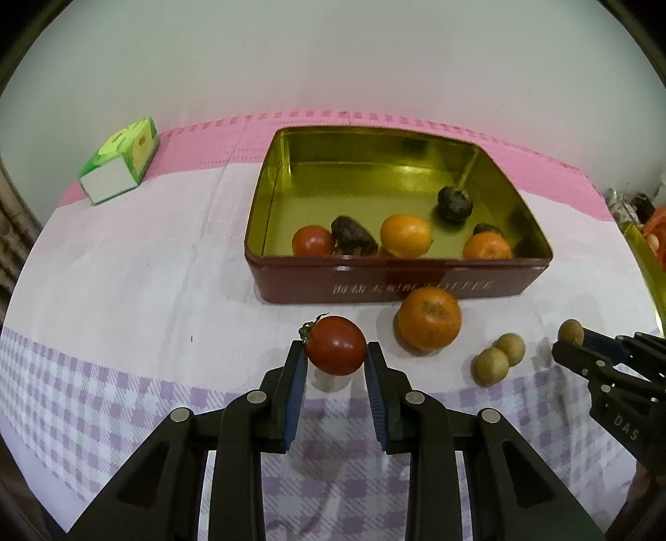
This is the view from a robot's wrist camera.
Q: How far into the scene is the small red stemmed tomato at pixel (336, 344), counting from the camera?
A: 10.5 cm
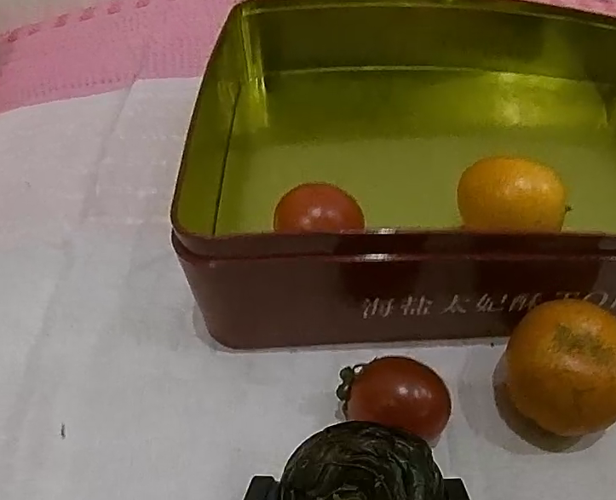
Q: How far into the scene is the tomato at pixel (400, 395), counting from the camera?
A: 13.1 cm
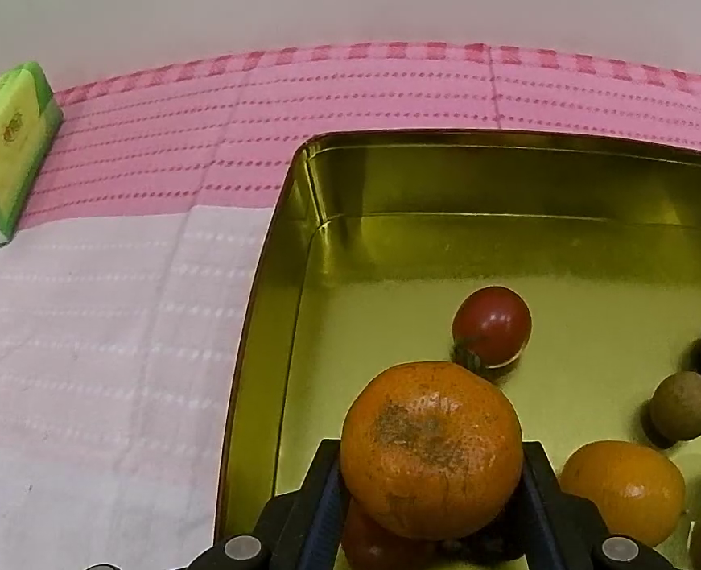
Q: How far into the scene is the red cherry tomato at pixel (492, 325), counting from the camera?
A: 15.9 cm
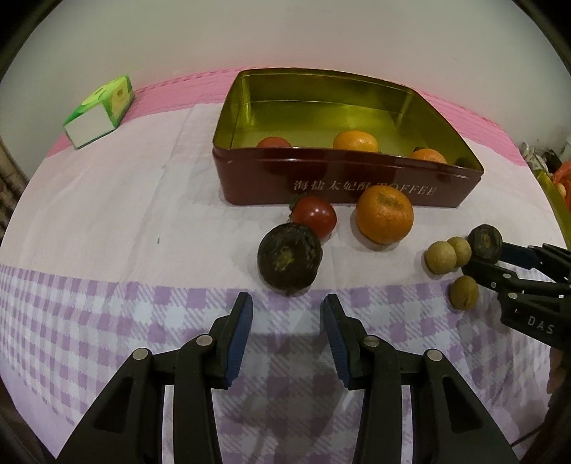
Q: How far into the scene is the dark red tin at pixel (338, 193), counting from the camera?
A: 15.4 cm
